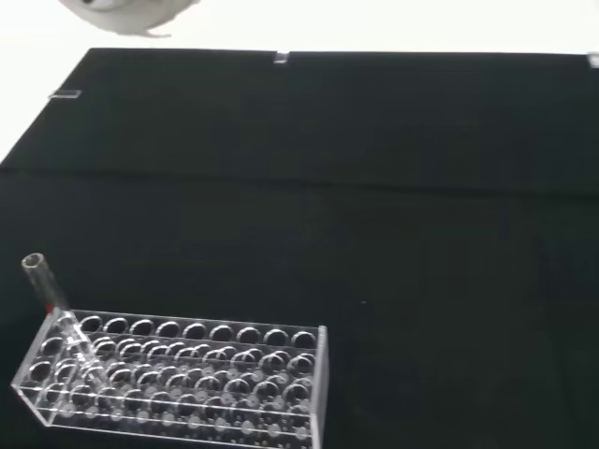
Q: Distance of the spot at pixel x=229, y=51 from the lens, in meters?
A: 0.982 m
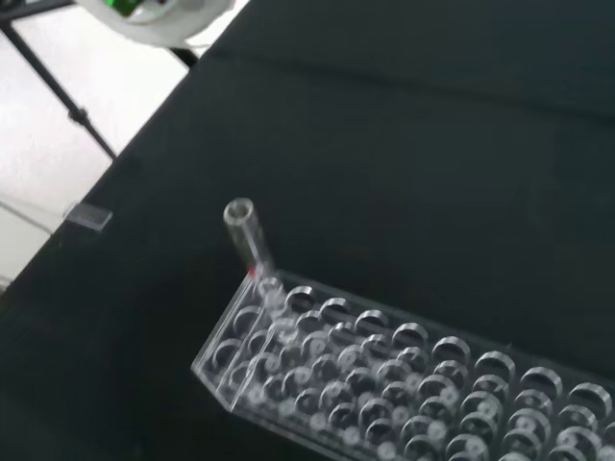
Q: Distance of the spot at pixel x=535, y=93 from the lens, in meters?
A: 0.525 m
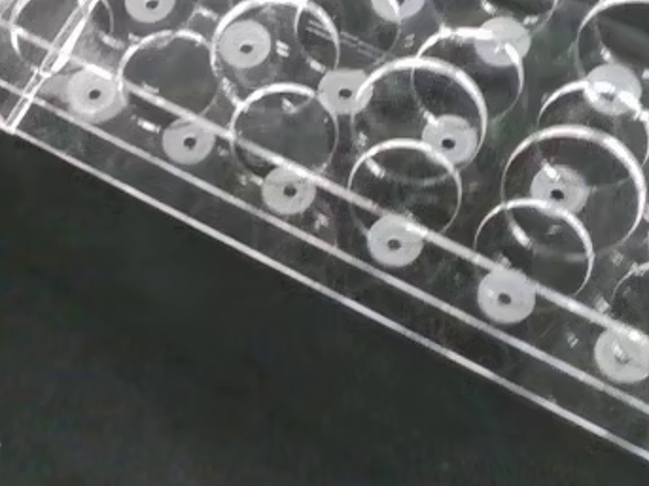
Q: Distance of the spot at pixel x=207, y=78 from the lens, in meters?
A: 0.244 m
